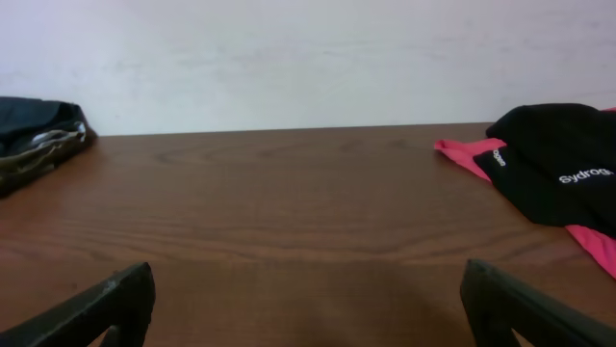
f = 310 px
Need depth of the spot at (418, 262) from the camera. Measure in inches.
12.2 in, roughly.

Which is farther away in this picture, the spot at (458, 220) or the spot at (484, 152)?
I'd go with the spot at (484, 152).

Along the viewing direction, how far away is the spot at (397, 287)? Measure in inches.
It's about 11.3 in away.

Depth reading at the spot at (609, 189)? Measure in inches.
13.0 in or so.

